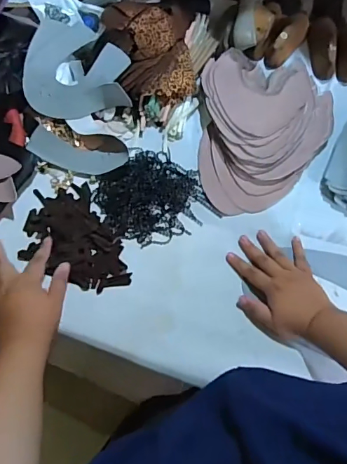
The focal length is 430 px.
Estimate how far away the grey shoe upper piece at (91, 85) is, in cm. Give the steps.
Endpoints: (23, 65), (129, 65)
True size ≈ 17.9 cm
Size in the image = 129 − 23 = 106 px
Distance = focal length × true size ÷ size in the image = 430 × 17.9 ÷ 106 = 72.6 cm
